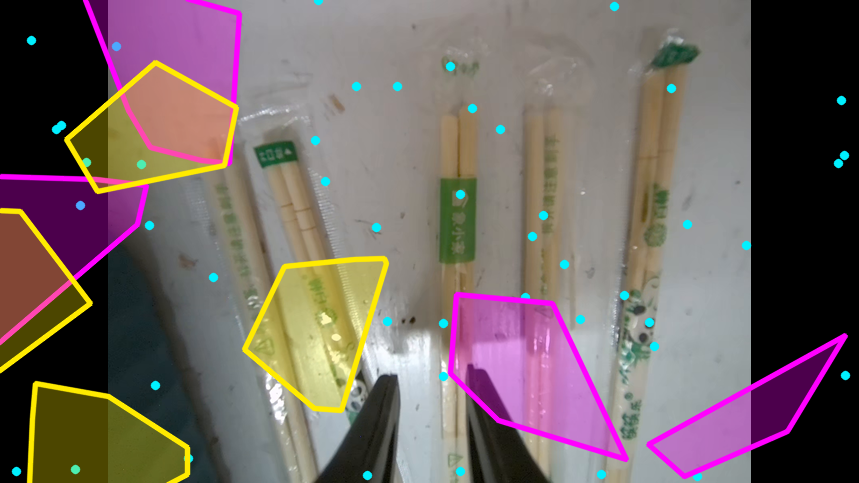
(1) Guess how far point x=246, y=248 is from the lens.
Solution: 9.1cm.
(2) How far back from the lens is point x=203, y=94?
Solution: 8.1cm.
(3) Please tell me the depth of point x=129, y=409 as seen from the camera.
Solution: 8.4cm.
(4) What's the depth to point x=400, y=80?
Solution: 8.3cm.
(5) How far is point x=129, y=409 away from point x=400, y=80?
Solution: 12.7cm.
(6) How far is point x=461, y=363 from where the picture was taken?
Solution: 10.9cm.
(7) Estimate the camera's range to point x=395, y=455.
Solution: 10.6cm.
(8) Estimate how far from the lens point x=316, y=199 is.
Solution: 9.0cm.
